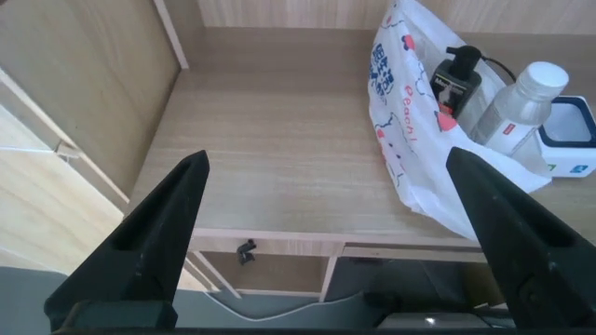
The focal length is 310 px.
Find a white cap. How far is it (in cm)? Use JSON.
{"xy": [543, 79], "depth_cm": 29.8}
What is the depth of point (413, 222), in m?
0.414
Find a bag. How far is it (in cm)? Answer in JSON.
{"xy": [419, 133], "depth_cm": 37.6}
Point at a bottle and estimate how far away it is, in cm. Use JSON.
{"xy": [518, 111], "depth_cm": 32.2}
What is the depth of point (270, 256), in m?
0.977
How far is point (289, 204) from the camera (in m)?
0.426
